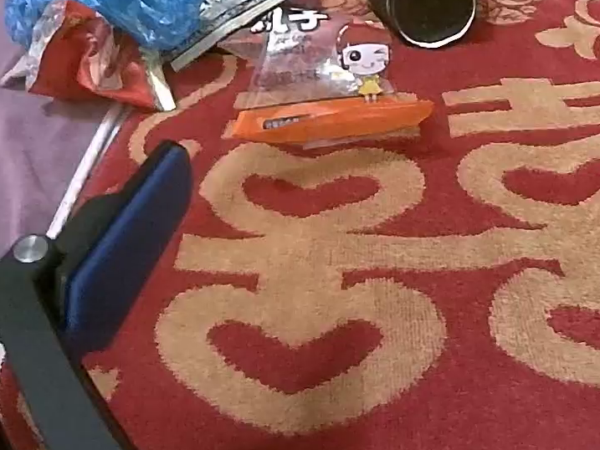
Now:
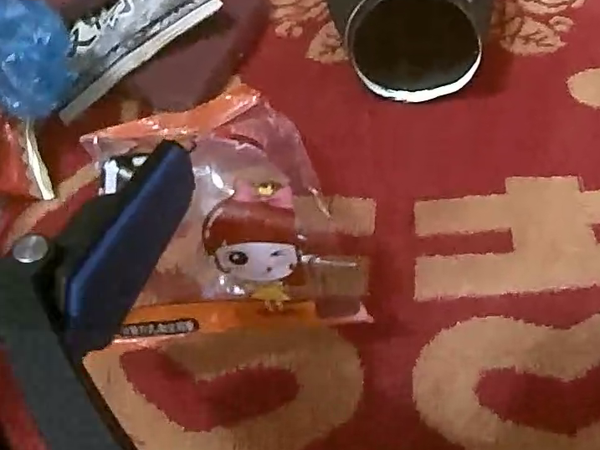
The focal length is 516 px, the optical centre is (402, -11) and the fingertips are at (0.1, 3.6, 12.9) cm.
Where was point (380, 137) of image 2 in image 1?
[412, 65]
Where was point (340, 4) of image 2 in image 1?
out of view
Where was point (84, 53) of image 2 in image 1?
[200, 16]
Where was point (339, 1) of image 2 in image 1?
out of view
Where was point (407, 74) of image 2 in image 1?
[428, 28]
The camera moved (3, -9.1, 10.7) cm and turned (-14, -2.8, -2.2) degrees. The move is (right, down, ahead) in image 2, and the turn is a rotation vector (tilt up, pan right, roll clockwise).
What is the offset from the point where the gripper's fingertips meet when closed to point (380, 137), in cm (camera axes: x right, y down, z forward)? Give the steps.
In image 1: (412, 65)
Lens distortion: small
Corrected for the turn = (412, 65) rotated by (14, 2.8, 2.2) degrees = (437, -61)
Disparity in y = -61 - 137 = -198 px
Pixels from centre = -61 - (-11) = -50 px
Depth = (focal length * move down - pixels from centre * move ahead) / disparity = (516 * (-9.1) - (-50) * 10.7) / (-198) = (-4695.6 - (-535)) / (-198) = -4160.6 / (-198) = 21.0 cm
Right of the camera ≈ -0.9 cm
Down from the camera ≈ 6.2 cm
From the fingertips = (right, down, depth) - fingertips = (-0.9, 6.2, 21.0) - (0.1, 3.6, 12.9) = (-1.0, 2.6, 8.1) cm
Would the fingertips close on that exact spot? no
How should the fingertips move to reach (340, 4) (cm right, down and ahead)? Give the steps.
In image 1: out of view, so can't triangulate
Depth ≈ 22.7 cm
Right of the camera = (x - centre x) * depth / focal length = (340 - 402) * 22.7 / 516 = -2.7 cm
Down from the camera = (y - centre y) * depth / focal length = (4 - (-11)) * 22.7 / 516 = 0.7 cm
From the fingertips = (right, down, depth) - fingertips = (-2.7, 0.7, 22.7) - (0.1, 3.6, 12.9) = (-2.8, -2.9, 9.8) cm
Would the fingertips close on that exact spot? no
